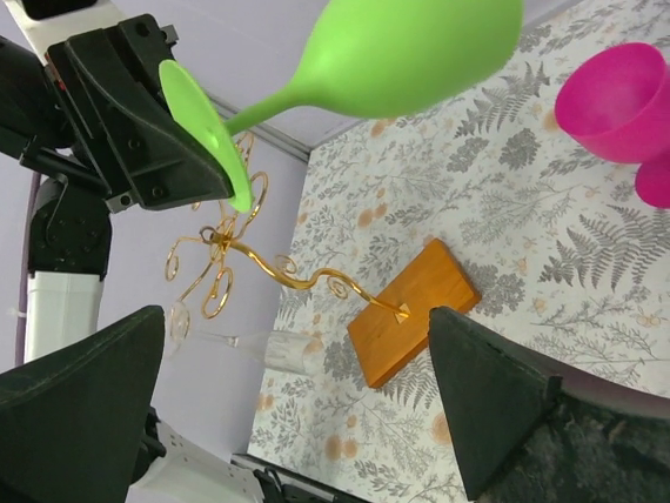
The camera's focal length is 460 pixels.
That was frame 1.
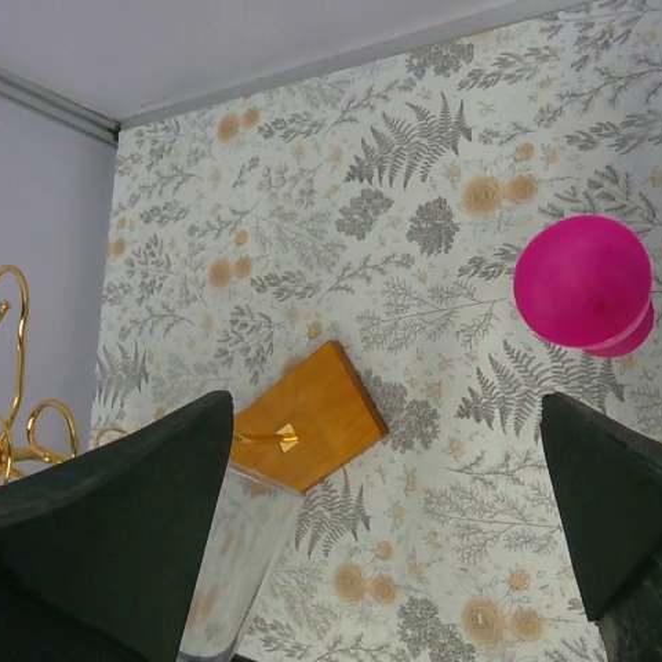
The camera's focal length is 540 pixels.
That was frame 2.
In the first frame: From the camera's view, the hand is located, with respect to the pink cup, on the left.
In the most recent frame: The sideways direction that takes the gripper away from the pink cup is left.
